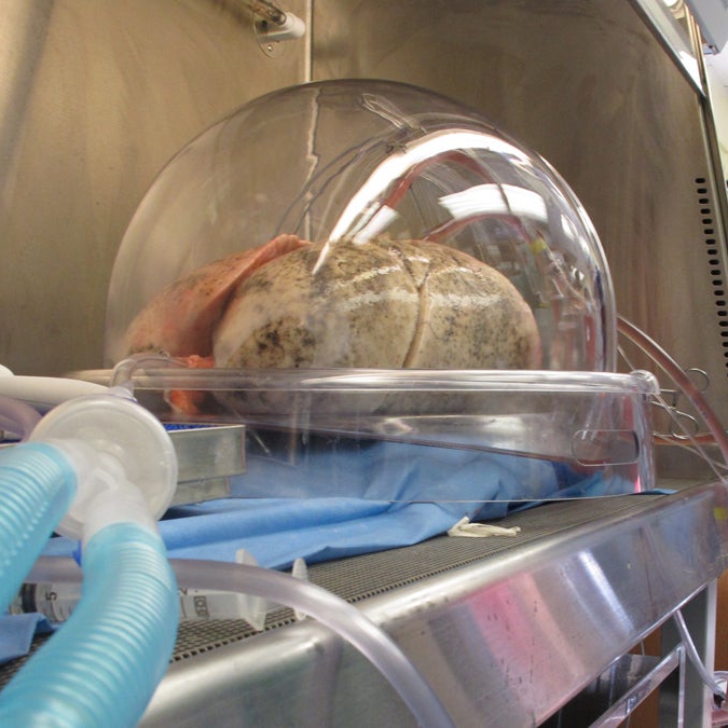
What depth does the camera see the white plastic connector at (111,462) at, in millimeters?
444
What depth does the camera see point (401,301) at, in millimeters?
717
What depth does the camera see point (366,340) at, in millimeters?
701
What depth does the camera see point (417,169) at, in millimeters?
843
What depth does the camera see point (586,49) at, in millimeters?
1292
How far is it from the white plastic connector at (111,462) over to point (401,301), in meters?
0.300
